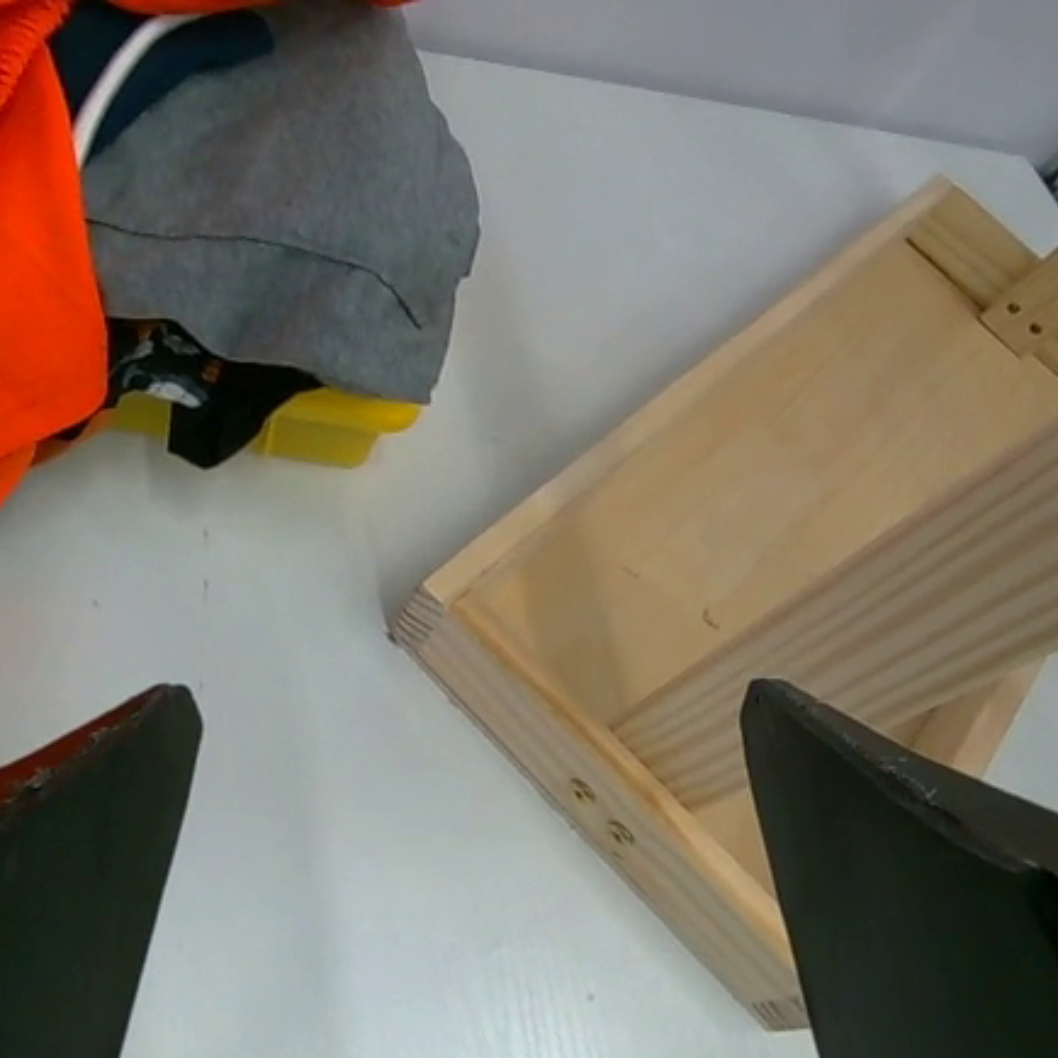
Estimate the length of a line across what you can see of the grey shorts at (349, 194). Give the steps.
Actual span ≈ 12.5 cm
Opposite edges: (124, 131), (478, 230)
Span in the image = √((478 - 124)² + (230 - 131)²) = 368 px
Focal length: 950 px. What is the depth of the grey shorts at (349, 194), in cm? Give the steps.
Depth = focal length × actual span / span in the image = 950 × 12.5 / 368 = 32.3 cm
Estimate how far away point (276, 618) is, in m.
0.417
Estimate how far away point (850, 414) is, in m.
0.608
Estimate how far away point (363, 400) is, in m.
0.399
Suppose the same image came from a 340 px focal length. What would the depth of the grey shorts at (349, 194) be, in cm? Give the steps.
Depth = focal length × actual span / span in the image = 340 × 12.5 / 368 = 11.5 cm
